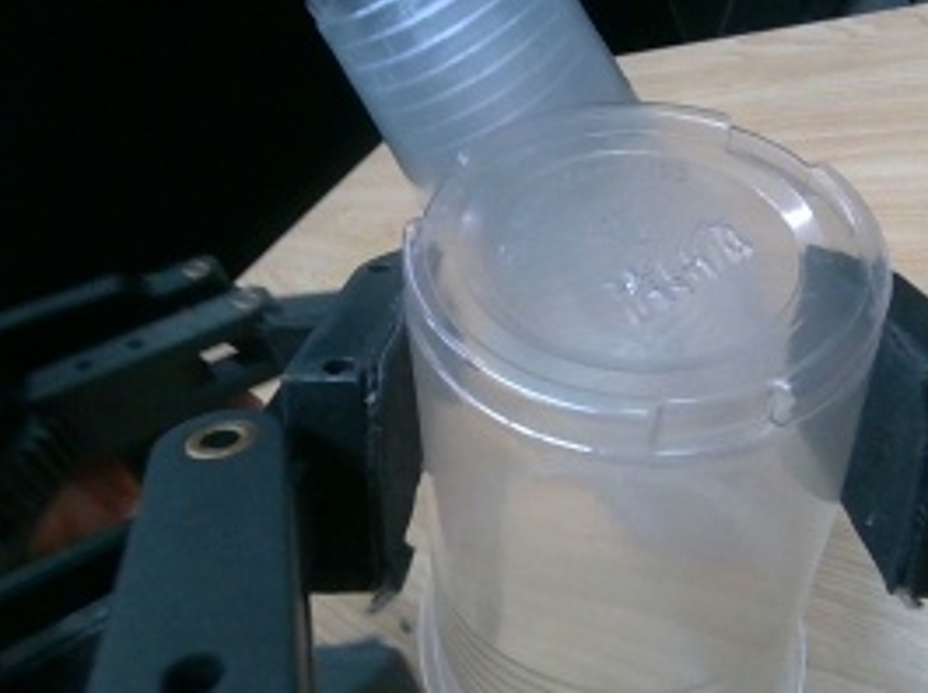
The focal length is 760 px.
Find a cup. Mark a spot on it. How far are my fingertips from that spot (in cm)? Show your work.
Where the fingertips would meet: pixel (601, 316), depth ≈ 11.2 cm
Cup: pixel (649, 281), depth ≈ 7.8 cm
Forward = object depth − fingertip depth = 7.8 − 11.2 = -3.4 cm
Right of the fingertips ≈ 0.2 cm
Down from the fingertips ≈ -0.6 cm
Total distance = √(forward² + right² + down²) = √((-3.4)² + 0.2² + (-0.6)²) = 3.5 cm
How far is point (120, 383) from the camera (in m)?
0.146
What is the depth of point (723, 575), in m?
0.078
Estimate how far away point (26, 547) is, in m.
0.143
